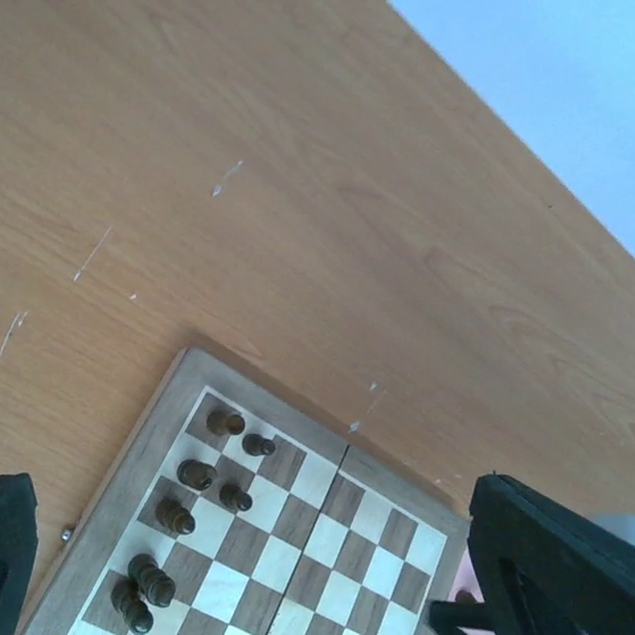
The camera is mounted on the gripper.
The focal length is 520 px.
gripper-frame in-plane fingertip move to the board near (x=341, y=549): Right: 6cm / down: 24cm.
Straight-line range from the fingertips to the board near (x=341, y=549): 32cm.
